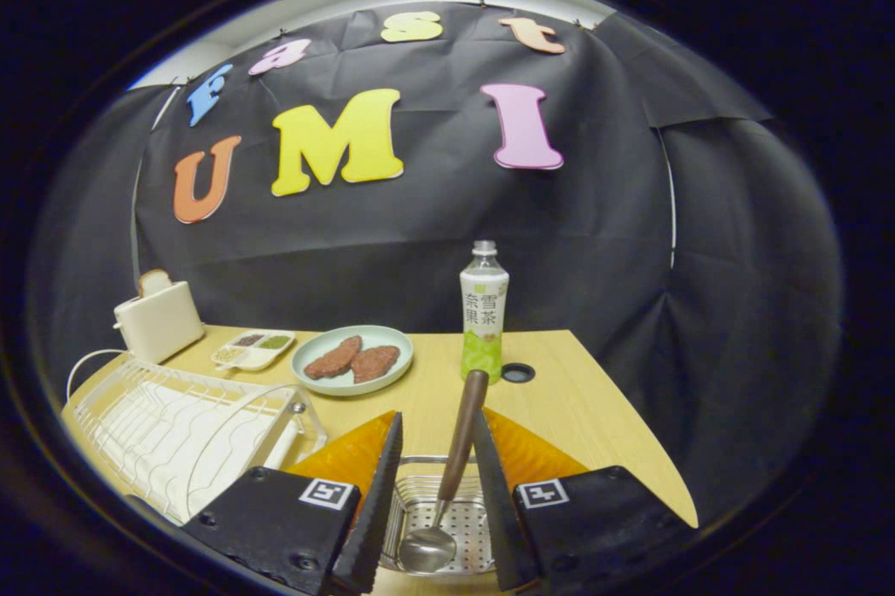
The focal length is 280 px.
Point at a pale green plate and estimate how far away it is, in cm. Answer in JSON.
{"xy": [345, 386], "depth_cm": 32.0}
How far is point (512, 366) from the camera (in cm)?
41.3
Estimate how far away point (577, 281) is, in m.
0.566
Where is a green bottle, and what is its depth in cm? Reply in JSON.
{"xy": [483, 320], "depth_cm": 31.8}
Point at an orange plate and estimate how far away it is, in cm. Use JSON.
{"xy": [344, 456], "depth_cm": 9.2}
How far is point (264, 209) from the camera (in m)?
0.533
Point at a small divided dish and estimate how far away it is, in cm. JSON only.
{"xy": [255, 349], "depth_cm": 44.3}
